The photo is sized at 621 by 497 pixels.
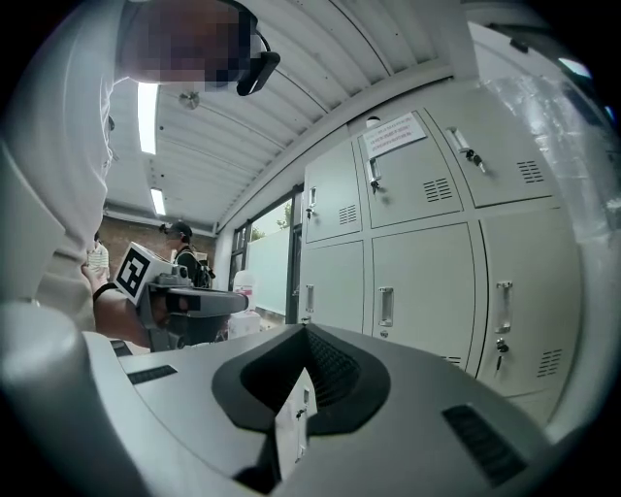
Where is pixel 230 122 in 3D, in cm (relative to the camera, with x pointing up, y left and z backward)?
(147.2, 88.4, -124.9)

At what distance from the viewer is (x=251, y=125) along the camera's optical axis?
4.379 ft

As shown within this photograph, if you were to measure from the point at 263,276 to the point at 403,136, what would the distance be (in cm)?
257.6

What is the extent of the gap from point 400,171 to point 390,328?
0.468 meters

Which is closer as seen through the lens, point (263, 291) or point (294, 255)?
point (294, 255)

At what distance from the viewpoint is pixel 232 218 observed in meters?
3.472

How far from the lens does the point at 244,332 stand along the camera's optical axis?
1400 millimetres

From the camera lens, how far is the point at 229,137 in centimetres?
144.7

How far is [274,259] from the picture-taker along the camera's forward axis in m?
2.339

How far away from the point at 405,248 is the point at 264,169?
235.1 centimetres

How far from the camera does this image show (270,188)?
2212 mm

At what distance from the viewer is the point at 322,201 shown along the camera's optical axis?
0.609 meters

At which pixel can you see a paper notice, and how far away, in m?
(393,134), 0.397 m

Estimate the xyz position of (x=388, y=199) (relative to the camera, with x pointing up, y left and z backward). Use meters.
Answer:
(0.156, -0.250, -0.402)

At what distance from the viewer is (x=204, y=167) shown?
190.1 centimetres

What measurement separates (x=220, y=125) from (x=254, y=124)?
0.417 m

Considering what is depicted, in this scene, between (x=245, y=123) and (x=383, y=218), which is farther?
(x=245, y=123)

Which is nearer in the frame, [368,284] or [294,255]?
[368,284]
